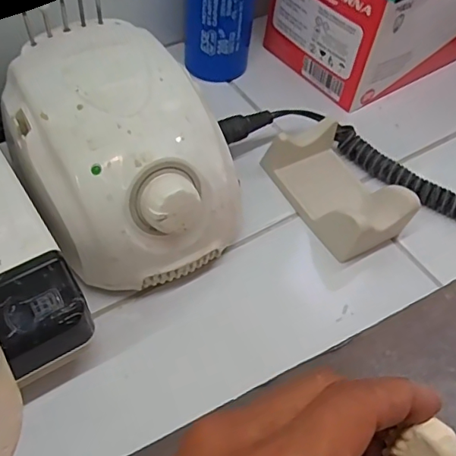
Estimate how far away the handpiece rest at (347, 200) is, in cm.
31.2
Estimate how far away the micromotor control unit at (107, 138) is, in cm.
28.7
